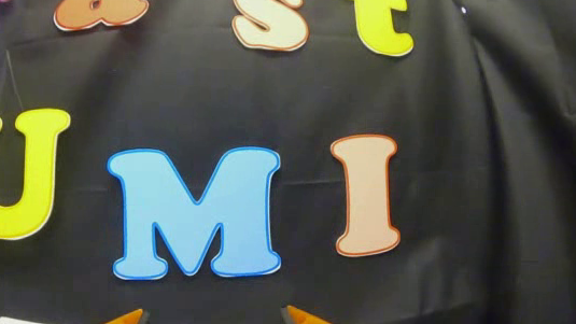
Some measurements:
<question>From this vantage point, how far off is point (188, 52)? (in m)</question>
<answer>Approx. 0.608 metres</answer>
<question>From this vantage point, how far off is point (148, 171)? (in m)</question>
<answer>Approx. 0.567 metres</answer>
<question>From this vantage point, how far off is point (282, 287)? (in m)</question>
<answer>Approx. 0.616 metres</answer>
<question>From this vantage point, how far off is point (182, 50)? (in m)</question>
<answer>Approx. 0.605 metres</answer>
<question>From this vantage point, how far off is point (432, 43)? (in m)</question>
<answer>Approx. 0.753 metres</answer>
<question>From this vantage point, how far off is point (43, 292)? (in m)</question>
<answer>Approx. 0.473 metres</answer>
